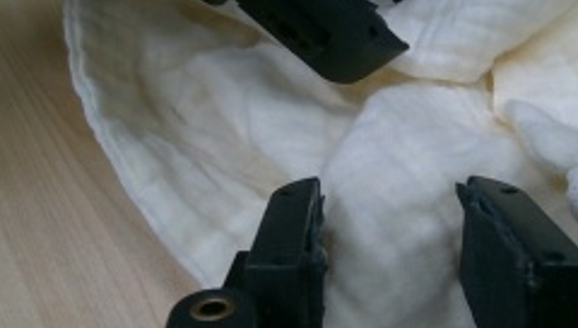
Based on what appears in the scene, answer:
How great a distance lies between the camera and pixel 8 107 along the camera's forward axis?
0.21 meters

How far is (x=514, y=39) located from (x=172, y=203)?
0.10m

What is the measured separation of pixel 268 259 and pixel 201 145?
0.348 ft

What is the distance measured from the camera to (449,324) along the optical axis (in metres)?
0.09

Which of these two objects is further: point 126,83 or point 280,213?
point 126,83

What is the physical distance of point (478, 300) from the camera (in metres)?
0.08

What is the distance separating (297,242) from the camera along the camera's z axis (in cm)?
7.4

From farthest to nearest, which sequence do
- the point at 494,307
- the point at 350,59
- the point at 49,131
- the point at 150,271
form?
the point at 49,131 → the point at 150,271 → the point at 350,59 → the point at 494,307

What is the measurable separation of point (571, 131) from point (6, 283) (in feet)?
0.54

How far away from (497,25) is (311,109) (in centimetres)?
6.0

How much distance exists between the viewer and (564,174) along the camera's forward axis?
100 millimetres

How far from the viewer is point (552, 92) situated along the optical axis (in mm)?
133

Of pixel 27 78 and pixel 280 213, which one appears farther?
pixel 27 78

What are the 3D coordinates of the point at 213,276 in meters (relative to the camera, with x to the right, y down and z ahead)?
(-0.019, 0.029, 0.136)

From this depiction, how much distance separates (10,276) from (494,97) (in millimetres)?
153

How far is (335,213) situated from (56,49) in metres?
0.17

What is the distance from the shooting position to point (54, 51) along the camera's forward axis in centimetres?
22.0

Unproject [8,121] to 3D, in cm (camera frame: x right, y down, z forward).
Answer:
(-10.2, -1.5, 20.5)

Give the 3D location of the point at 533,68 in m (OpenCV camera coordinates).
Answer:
(0.067, -0.026, 0.137)

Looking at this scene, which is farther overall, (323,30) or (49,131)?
(49,131)

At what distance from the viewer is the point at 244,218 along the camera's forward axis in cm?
14.5

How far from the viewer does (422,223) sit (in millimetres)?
96

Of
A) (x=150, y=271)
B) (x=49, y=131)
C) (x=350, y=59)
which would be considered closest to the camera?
(x=350, y=59)
